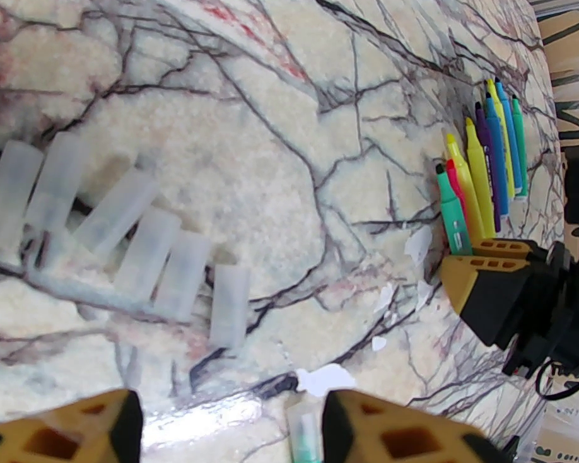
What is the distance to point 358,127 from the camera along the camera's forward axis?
24.2cm

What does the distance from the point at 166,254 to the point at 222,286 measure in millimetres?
35

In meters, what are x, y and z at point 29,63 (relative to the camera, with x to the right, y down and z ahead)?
(-0.097, -0.063, 0.127)

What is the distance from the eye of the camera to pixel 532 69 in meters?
0.513

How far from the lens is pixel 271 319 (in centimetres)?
20.3

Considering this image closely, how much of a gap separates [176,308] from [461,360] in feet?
0.944

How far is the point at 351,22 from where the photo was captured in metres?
0.240

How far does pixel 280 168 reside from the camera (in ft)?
0.672

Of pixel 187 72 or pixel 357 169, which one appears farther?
pixel 357 169

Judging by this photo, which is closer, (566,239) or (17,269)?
(17,269)

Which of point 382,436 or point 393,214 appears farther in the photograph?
point 393,214

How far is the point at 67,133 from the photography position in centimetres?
14.0

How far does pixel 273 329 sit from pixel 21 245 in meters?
0.123

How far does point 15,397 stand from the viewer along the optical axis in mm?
127

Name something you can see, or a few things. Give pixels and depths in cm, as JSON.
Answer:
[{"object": "pen caps", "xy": [55, 184], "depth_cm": 13.1}, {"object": "marbled table", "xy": [245, 47], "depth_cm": 19.0}, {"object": "capped pen", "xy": [306, 457], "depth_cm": 21.3}]

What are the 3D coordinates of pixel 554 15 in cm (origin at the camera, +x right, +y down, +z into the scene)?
(53.8, -39.6, 59.9)

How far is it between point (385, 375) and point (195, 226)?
172 millimetres

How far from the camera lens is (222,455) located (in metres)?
0.189
